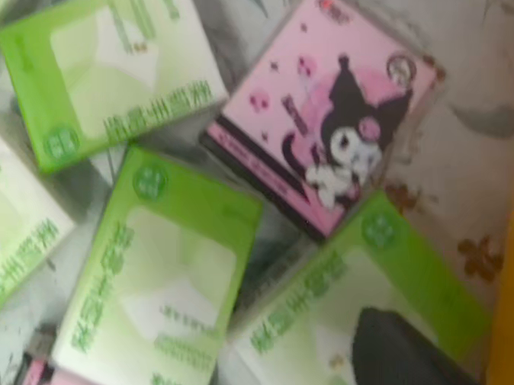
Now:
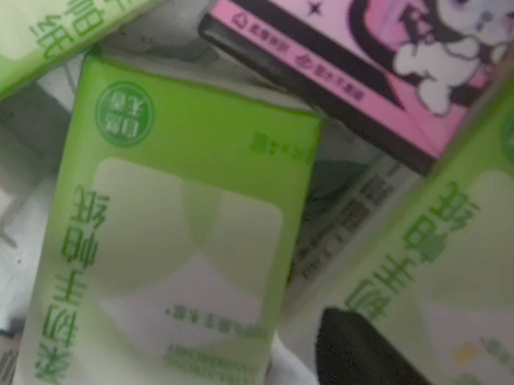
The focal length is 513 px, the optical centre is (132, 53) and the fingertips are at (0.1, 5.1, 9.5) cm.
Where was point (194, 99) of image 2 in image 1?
[191, 179]
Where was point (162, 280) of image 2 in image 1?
[160, 288]
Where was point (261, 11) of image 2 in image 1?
[235, 134]
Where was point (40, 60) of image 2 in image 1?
[105, 141]
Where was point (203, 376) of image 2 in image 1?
[177, 358]
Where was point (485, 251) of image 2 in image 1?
[350, 296]
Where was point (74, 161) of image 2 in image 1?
[115, 205]
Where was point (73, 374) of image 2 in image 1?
[95, 346]
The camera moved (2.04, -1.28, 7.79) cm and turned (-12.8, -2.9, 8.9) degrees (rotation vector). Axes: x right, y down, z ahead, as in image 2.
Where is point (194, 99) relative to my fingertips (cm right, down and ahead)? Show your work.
In image 1: (191, 179)
Lens distortion: small, but non-square pixels can throw off triangulation
Estimated depth ≈ 10.4 cm
Right of the camera = (x - centre x) · depth / focal length = (194 - 132) · 10.4 / 513 = 1.3 cm
Down from the camera = (y - centre y) · depth / focal length = (99 - 53) · 10.4 / 513 = 0.9 cm
Offset = (right, down, depth) - fingertips = (1.3, 0.9, 10.4) - (0.1, 5.1, 9.5) = (1.2, -4.2, 0.9) cm
If I closed now, would that point be between the fingertips? no
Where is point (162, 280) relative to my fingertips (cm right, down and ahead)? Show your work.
In image 1: (160, 288)
Lens distortion: small
Corrected for the turn = (160, 288) rotated by (12.8, 2.9, -8.9) degrees = (208, 153)
Shift in y = 153 - 280 = -127 px
Pixels from centre = 153 - 53 = 100 px
Depth = (focal length · move down - pixels from centre · move ahead) / shift = (513 · (-1.28) - 100 · 7.79) / (-127) = (-656.64 - 779) / (-127) = -1435.64 / (-127) = 11.3 cm
Right of the camera ≈ 0.7 cm
Down from the camera ≈ 4.7 cm
Offset = (right, down, depth) - fingertips = (0.7, 4.7, 11.3) - (0.1, 5.1, 9.5) = (0.6, -0.4, 1.8) cm
If I closed now, would that point be between the fingertips? no
